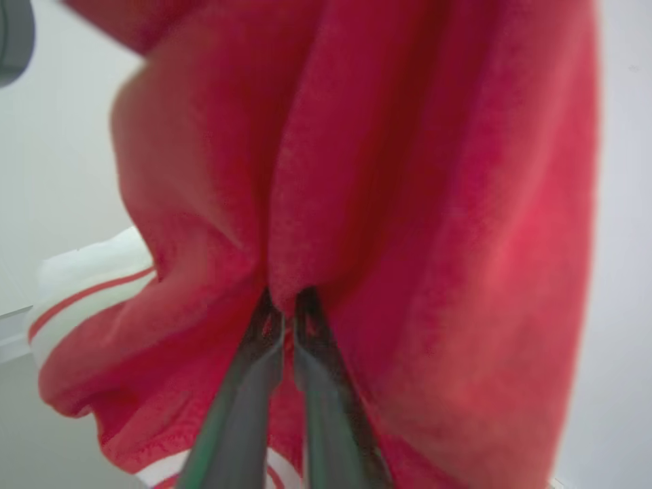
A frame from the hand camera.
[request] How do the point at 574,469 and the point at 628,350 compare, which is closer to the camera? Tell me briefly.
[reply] That's the point at 628,350.
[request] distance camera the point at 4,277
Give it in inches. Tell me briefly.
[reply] 21.2in from the camera.
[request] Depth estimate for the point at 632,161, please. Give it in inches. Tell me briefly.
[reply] That's 15.1in.
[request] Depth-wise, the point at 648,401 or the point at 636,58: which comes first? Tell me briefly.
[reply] The point at 636,58, by the look of it.
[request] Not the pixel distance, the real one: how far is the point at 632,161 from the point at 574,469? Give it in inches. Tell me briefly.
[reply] 18.1in or so.
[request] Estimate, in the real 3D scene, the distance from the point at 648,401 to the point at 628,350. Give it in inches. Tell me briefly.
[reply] 2.8in or so.
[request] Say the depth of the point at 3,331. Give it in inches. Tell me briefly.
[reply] I'd say 21.7in.
